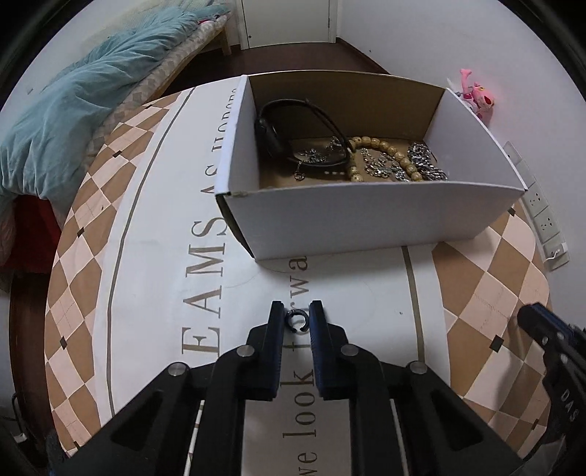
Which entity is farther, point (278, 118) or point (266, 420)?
point (278, 118)

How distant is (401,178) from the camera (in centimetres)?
16.7

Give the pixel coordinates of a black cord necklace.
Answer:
(289,135)

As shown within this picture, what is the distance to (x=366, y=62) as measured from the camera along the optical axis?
1220 millimetres

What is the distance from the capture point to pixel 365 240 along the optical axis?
12.9 centimetres

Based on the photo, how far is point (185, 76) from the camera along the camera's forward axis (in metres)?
1.293

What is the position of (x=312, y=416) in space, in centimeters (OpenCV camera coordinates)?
(1.0, 9.8, 10.5)

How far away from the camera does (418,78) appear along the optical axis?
789 mm

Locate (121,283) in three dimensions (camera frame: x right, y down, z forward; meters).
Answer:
(-0.141, 0.027, 0.140)

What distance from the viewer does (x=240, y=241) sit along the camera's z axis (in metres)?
0.117

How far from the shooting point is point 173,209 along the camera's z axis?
0.544 ft

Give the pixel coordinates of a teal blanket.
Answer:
(73, 110)

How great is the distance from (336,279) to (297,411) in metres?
0.085

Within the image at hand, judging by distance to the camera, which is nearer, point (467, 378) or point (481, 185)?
point (481, 185)

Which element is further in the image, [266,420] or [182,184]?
[182,184]

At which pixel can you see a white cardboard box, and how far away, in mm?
(366,216), 102 mm

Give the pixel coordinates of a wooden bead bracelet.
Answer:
(385, 155)

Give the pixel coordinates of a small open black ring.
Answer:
(295, 319)

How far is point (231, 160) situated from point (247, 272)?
76 millimetres

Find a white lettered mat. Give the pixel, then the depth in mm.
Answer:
(165,274), 143 mm

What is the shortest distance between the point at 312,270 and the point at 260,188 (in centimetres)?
7.5

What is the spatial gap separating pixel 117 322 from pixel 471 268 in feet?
0.919

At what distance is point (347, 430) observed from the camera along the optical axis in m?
0.099
